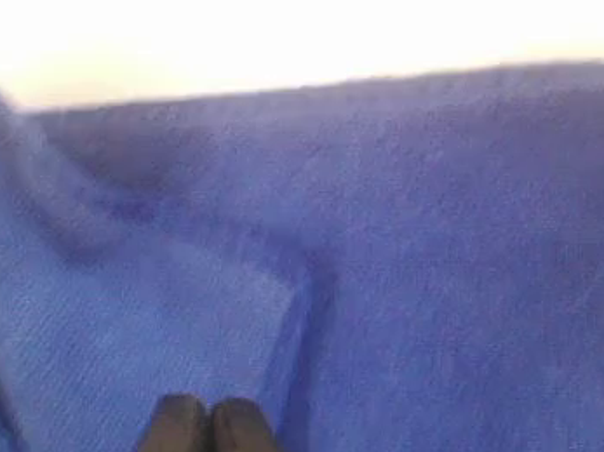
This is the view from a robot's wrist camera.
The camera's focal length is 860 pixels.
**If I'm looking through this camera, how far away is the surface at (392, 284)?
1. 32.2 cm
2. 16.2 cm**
2. 16.2 cm

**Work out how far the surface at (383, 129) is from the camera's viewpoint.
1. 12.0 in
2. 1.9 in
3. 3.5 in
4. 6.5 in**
4. 6.5 in

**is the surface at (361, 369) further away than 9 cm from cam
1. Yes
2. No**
1. Yes

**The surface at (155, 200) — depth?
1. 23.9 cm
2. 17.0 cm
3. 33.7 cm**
2. 17.0 cm

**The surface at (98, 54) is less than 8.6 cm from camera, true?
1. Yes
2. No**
2. No

